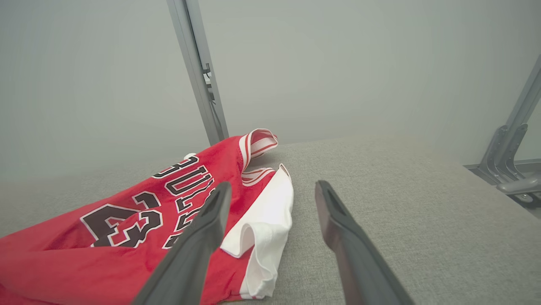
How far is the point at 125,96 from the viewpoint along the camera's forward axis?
617 mm

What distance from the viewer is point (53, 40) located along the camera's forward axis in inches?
20.91

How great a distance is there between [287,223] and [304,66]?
1.630 feet

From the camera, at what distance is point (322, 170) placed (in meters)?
0.32

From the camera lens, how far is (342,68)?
0.57m

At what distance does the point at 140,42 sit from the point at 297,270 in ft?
2.13

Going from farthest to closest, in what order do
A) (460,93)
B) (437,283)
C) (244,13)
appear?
(460,93)
(244,13)
(437,283)

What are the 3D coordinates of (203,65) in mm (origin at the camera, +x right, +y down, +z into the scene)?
(-183, -243, 587)

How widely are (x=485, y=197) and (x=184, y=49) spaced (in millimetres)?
670

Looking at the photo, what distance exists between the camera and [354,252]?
6.5 centimetres

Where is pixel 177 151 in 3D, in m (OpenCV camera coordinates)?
(-0.315, -0.002, 0.716)

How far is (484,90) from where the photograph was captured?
1.918 feet

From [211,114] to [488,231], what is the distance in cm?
64.0

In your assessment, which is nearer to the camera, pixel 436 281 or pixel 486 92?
pixel 436 281

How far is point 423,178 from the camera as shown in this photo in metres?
0.28

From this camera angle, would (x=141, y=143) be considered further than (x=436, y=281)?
Yes

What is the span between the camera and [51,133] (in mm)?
673

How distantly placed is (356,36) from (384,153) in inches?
13.86

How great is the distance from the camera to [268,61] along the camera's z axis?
0.57 meters

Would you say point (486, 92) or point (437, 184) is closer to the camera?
point (437, 184)

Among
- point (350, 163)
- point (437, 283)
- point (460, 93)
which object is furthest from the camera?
point (460, 93)

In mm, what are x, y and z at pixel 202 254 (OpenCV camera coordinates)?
(-23, 35, 71)

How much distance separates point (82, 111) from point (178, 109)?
308mm
